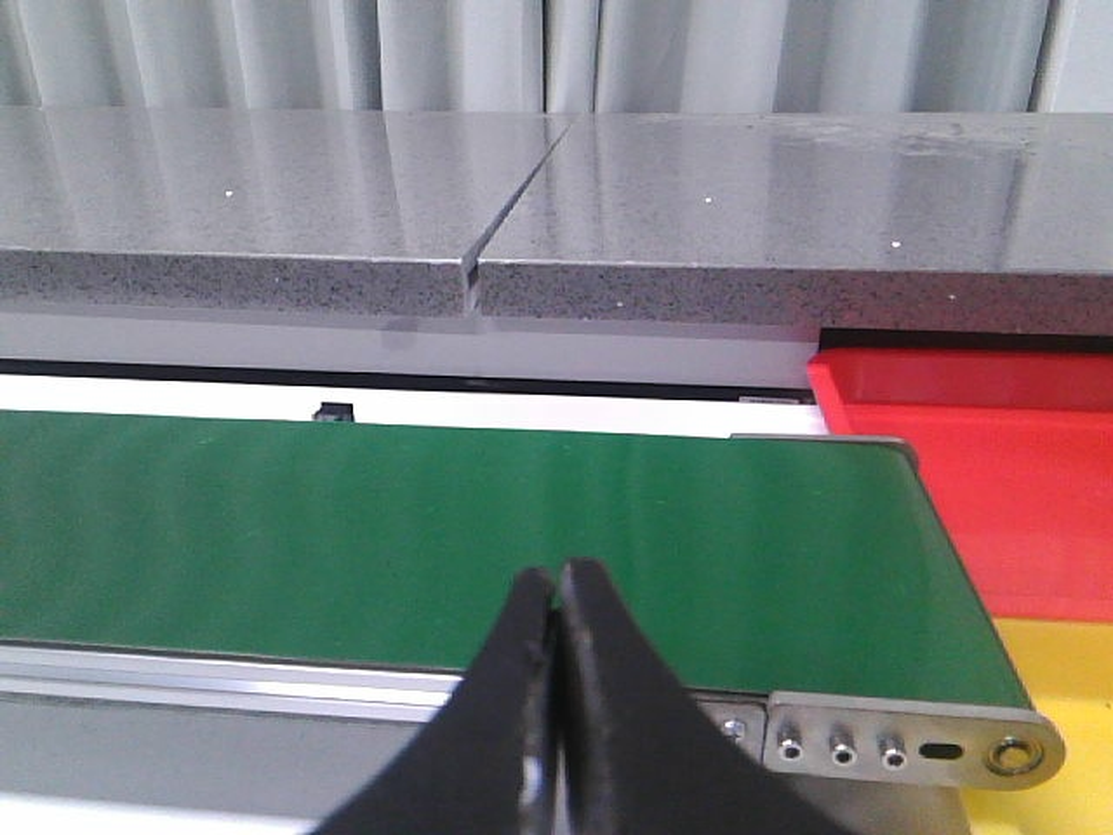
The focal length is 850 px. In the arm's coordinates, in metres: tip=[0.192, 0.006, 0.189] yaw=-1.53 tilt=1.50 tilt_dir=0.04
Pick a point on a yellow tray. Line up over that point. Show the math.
Yellow tray: at (1059, 698)
Going straight down, the gripper lands: below the picture
Error right in the picture ≈ 0.185 m
Error up in the picture ≈ 0.161 m
Picture right, in the arm's axes = (cos(yaw), sin(yaw)) = (cos(-1.53), sin(-1.53)) = (0.041, -0.999)
Picture up, in the arm's axes = (-sin(yaw), cos(yaw)) = (0.999, 0.041)
Move = error right × picture right + error up × picture up = 0.185 × (0.041, -0.999) + 0.161 × (0.999, 0.041) = (0.168, -0.178) m
New position = tip + move = (0.192, 0.006) + (0.168, -0.178) = (0.360, -0.172) m
Distance to move = √(0.168² + (-0.178)²) = 0.245 m
Lined up before the move (within 0.02 m)? 0.245 ≥ 0.02, so no
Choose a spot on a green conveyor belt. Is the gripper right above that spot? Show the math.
Green conveyor belt: at (433, 533)
Going straight down, the gripper lands: below the picture
Error right in the picture ≈ -0.051 m
Error up in the picture ≈ 0.176 m
Picture right, in the arm's axes = (cos(yaw), sin(yaw)) = (cos(-1.53), sin(-1.53)) = (0.041, -0.999)
Picture up, in the arm's axes = (-sin(yaw), cos(yaw)) = (0.999, 0.041)
Move = error right × picture right + error up × picture up = -0.051 × (0.041, -0.999) + 0.176 × (0.999, 0.041) = (0.174, 0.058) m
New position = tip + move = (0.192, 0.006) + (0.174, 0.058) = (0.366, 0.064) m
Distance to move = √(0.174² + 0.058²) = 0.183 m
Lined up (within 0.02 m)? 0.183 ≥ 0.02, so no
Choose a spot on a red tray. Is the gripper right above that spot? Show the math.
Red tray: at (976, 470)
Going straight down, the gripper lands: below the picture
Error right in the picture ≈ 0.228 m
Error up in the picture ≈ 0.330 m
Picture right, in the arm's axes = (cos(yaw), sin(yaw)) = (cos(-1.53), sin(-1.53)) = (0.041, -0.999)
Picture up, in the arm's axes = (-sin(yaw), cos(yaw)) = (0.999, 0.041)
Move = error right × picture right + error up × picture up = 0.228 × (0.041, -0.999) + 0.330 × (0.999, 0.041) = (0.339, -0.214) m
New position = tip + move = (0.192, 0.006) + (0.339, -0.214) = (0.531, -0.208) m
Distance to move = √(0.339² + (-0.214)²) = 0.401 m
Lined up (within 0.02 m)? 0.401 ≥ 0.02, so no
